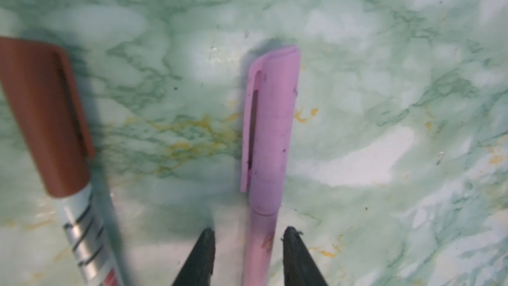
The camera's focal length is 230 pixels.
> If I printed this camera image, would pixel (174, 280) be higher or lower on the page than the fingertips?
lower
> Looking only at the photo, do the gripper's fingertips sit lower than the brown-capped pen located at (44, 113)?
yes
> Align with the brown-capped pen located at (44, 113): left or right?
left
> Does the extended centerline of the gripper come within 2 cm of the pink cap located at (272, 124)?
no
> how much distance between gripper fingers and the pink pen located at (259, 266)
~2.4 cm
